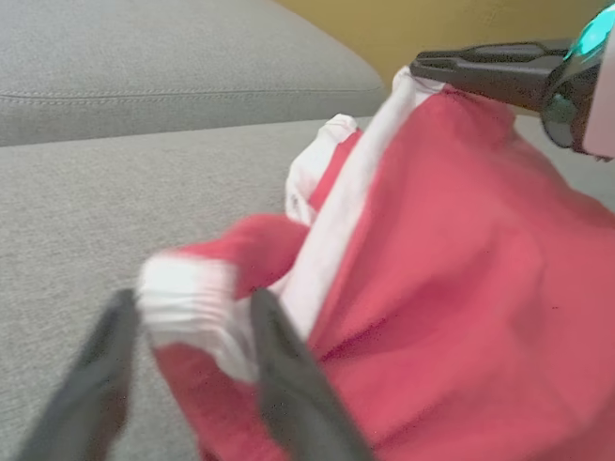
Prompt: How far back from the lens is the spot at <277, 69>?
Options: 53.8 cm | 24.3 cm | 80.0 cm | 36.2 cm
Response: 53.8 cm

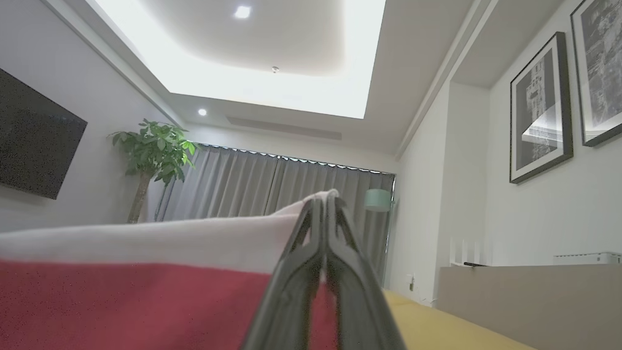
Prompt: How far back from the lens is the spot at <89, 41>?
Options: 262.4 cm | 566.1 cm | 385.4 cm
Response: 262.4 cm

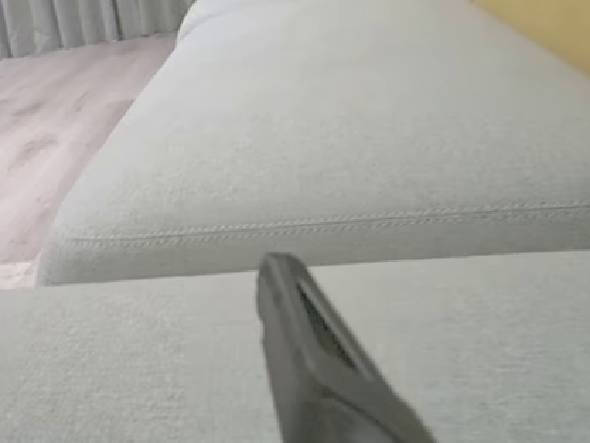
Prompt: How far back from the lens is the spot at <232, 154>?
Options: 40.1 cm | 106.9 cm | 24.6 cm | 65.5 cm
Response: 65.5 cm

